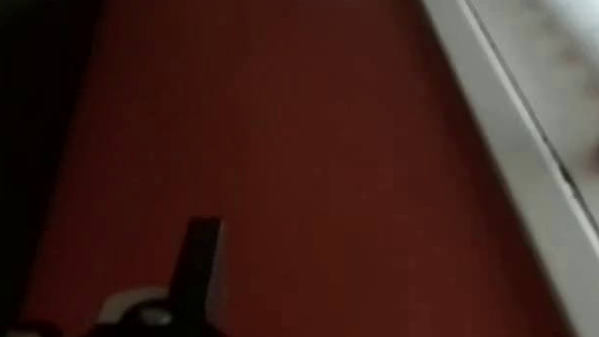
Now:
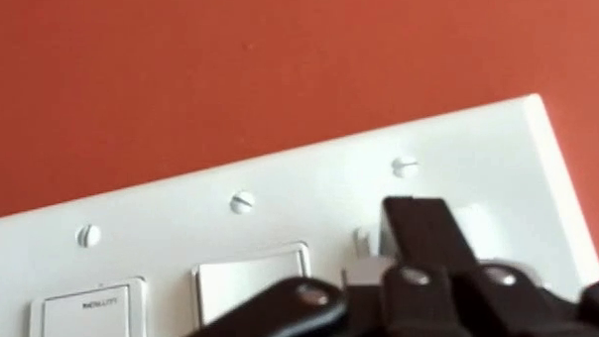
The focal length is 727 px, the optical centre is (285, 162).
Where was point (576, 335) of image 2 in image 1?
on the gripper
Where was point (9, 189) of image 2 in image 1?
out of view
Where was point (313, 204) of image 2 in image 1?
out of view
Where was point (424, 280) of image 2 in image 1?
on the gripper
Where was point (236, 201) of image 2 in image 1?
out of view
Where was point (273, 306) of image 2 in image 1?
on the gripper
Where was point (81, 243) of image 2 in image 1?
out of view
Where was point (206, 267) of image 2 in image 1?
out of view
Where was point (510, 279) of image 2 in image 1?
on the gripper
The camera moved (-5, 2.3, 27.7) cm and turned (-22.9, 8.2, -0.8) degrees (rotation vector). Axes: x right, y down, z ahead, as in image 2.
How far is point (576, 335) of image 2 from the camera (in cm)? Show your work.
In image 1: it moves with the camera, so can't triangulate
Depth by eye ≈ 10.2 cm
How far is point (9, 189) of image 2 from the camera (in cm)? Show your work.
In image 1: out of view, so can't triangulate
Depth by eye ≈ 22.7 cm
